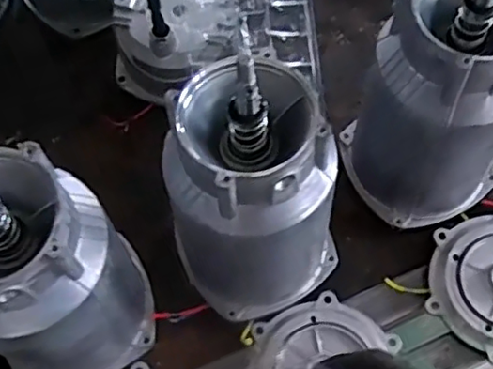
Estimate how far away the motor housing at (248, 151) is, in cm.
46.5
